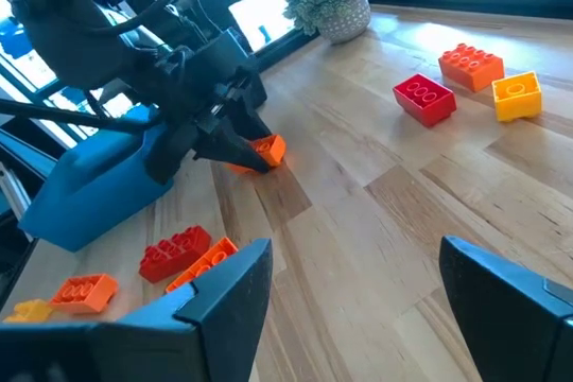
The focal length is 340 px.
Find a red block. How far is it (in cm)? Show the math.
Pixel: (424, 97)
Edge pixels: (410, 113), (438, 85)
Size in pixels = sqrt((438 - 410)^2 + (113 - 85)^2) = 40 px
Physical size ≈ 3.6 cm
Depth = focal length * physical size / size in pixels = 340 * 3.6 / 40 = 30.6 cm
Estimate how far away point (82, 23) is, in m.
0.255
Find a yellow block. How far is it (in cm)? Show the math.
Pixel: (517, 91)
Edge pixels: (513, 76), (521, 117)
Size in pixels = sqrt((521 - 513)^2 + (117 - 76)^2) = 42 px
Physical size ≈ 3.5 cm
Depth = focal length * physical size / size in pixels = 340 * 3.5 / 42 = 28.3 cm
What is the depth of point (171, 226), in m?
0.393
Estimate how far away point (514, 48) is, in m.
0.353
